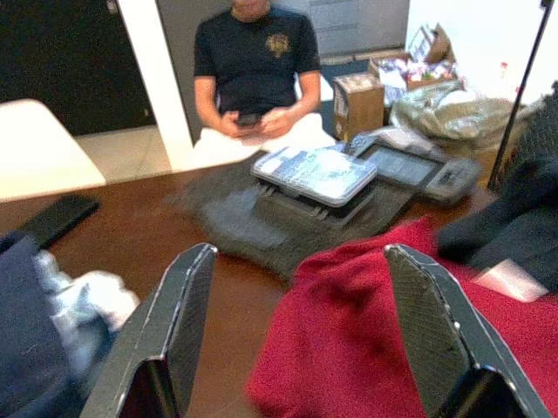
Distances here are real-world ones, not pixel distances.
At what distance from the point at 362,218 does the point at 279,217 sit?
0.108 meters

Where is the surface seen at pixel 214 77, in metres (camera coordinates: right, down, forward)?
(-0.227, -0.454, 1.242)

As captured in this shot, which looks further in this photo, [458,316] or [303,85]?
[303,85]

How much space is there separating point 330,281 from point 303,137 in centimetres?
85.1

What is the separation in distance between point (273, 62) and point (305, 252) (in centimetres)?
93.9

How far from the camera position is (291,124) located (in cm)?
109.3

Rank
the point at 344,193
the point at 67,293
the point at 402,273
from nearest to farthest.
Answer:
the point at 402,273
the point at 67,293
the point at 344,193

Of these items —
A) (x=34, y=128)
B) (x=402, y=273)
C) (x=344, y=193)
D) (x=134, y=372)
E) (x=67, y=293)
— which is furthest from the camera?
(x=34, y=128)

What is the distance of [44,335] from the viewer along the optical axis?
249 mm

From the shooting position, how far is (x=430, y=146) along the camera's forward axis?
0.577m

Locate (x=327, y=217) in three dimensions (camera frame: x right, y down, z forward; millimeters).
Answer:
(61, 13, 452)

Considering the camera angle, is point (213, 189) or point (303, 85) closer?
point (213, 189)

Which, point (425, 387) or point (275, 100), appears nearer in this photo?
point (425, 387)

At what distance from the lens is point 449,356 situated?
74 mm

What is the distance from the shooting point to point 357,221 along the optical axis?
18.10 inches

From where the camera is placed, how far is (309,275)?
1.075 ft

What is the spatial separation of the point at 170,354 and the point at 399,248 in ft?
0.227

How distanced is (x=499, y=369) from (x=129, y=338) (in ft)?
0.230

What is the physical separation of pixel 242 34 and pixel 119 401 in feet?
4.167

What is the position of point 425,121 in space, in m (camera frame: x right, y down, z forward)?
(0.599, -0.350, 1.447)

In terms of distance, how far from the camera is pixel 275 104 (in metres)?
1.202

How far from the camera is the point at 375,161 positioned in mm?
547

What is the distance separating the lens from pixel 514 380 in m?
0.063
